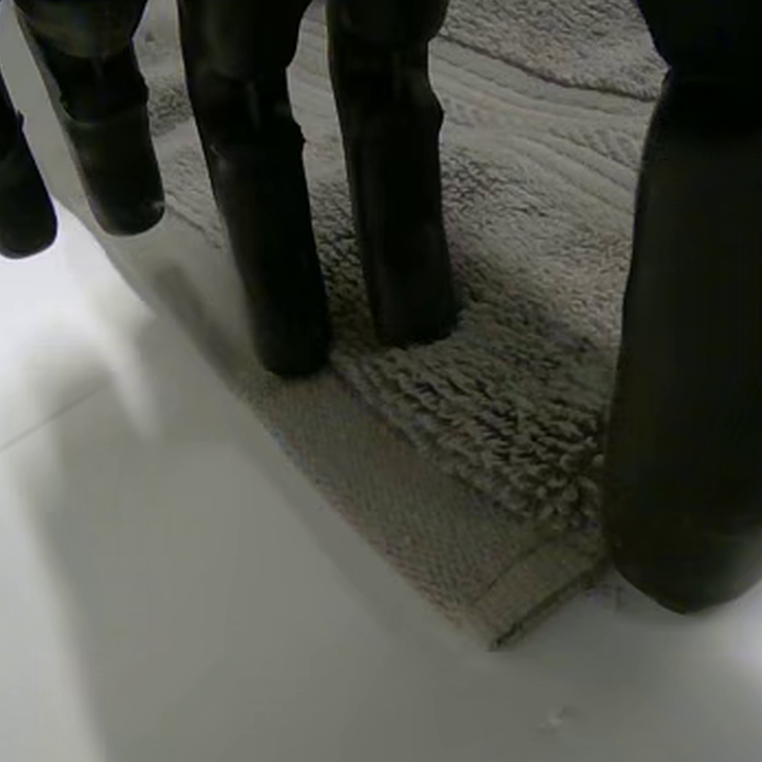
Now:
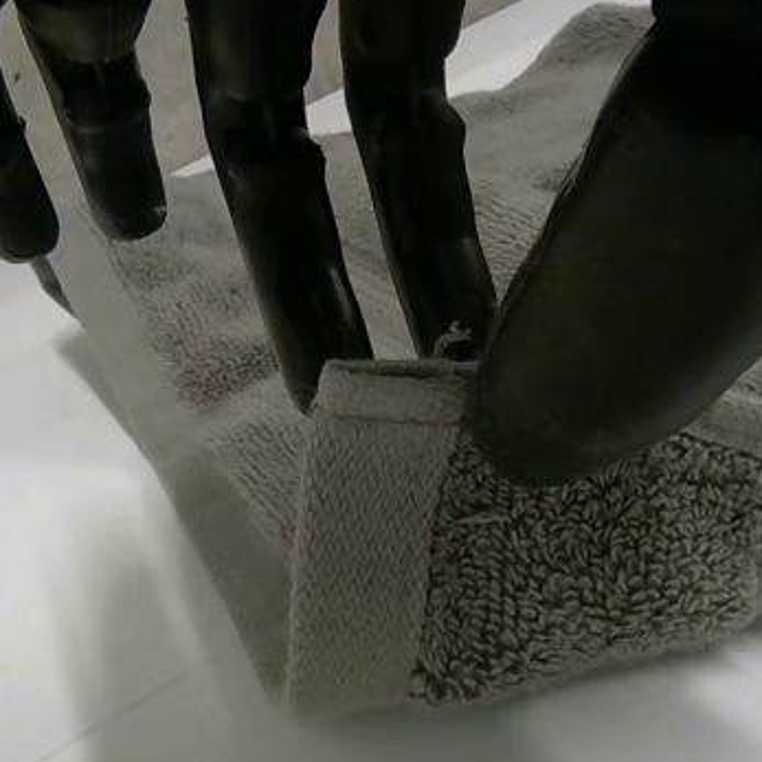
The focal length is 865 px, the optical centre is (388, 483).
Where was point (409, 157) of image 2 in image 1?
moved
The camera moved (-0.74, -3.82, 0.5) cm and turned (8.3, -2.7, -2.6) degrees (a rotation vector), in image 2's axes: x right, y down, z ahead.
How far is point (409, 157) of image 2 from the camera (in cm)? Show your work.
Same point in image 1: it moved, so can't triangulate
Depth ≈ 14.1 cm
